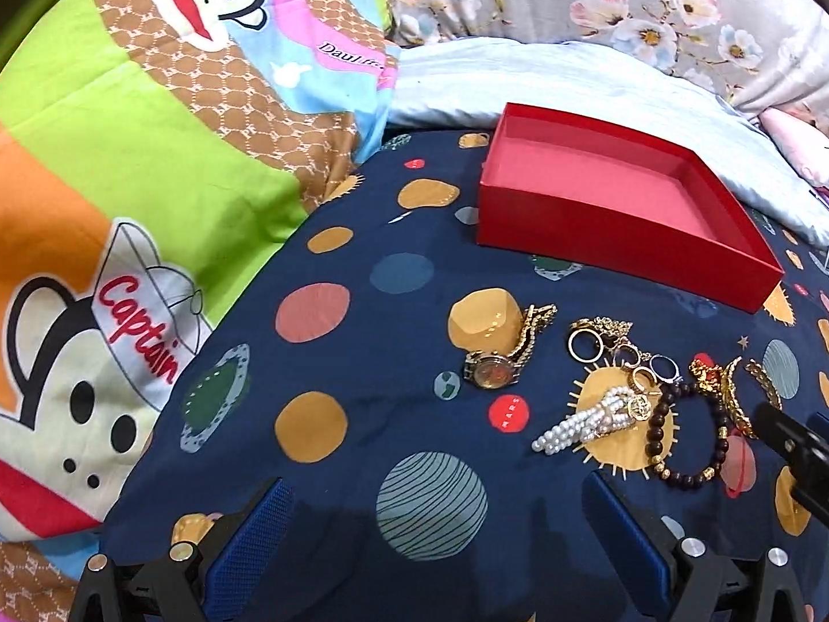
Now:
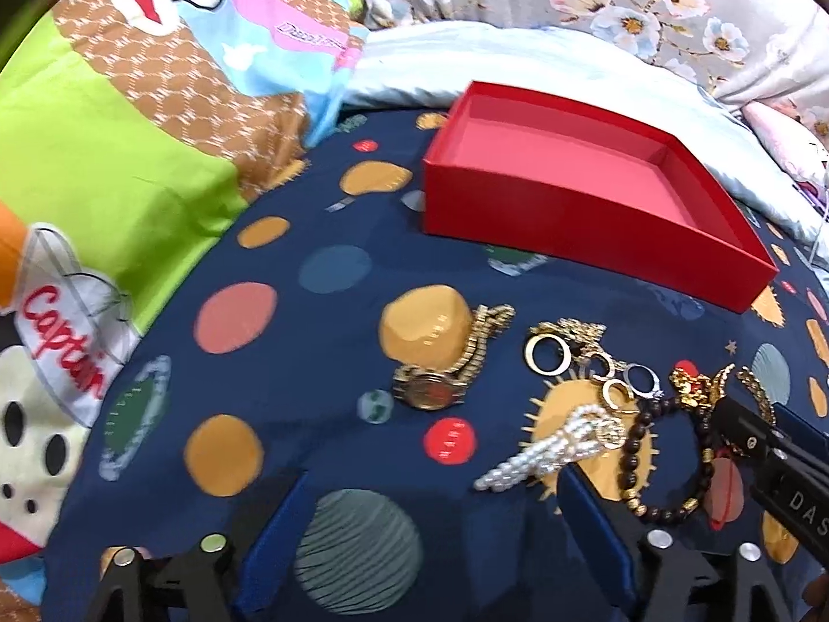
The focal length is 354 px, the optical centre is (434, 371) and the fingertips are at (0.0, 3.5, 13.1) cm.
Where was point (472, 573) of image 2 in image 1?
[529, 522]
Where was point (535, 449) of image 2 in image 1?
[579, 417]
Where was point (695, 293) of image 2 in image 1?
[711, 295]
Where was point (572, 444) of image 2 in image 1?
[608, 415]
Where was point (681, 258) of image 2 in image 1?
[698, 266]
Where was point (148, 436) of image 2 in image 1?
[231, 413]
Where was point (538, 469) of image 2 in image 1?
[582, 435]
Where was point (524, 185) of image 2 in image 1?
[563, 204]
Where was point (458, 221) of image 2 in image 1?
[507, 234]
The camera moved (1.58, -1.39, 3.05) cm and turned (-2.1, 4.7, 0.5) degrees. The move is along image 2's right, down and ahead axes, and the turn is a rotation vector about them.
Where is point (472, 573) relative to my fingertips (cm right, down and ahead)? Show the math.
Same point in image 1: (529, 522)
Lens distortion: too large to triangulate
Depth ≈ 11.3 cm
Right of the camera ≈ 1.4 cm
Down from the camera ≈ 7.3 cm
Offset = (right, down, depth) − fingertips = (1.4, 7.3, 11.3) − (0.0, 3.5, 13.1) = (1.4, 3.8, -1.8) cm
Between the fingers? no
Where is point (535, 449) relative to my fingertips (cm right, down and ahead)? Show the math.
Same point in image 1: (579, 417)
Lens distortion: small
With the camera's turn undone = (579, 417) rotated by (2.1, -4.7, -0.5) degrees = (546, 402)
Parallax in y = 402 − 449 = -47 px
Pixels from centre = 402 − 371 = 31 px
Depth = (focal length × move down − pixels from centre × move ahead) / parallax = (354 × (-1.39) − 31 × 3.05) / (-47) = (-492.06 − 94.55) / (-47) = -586.61 / (-47) = 12.5 cm
Right of the camera ≈ 3.7 cm
Down from the camera ≈ 2.9 cm
Offset = (right, down, depth) − fingertips = (3.7, 2.9, 12.5) − (0.0, 3.5, 13.1) = (3.7, -0.6, -0.6) cm
Between the fingers? maybe
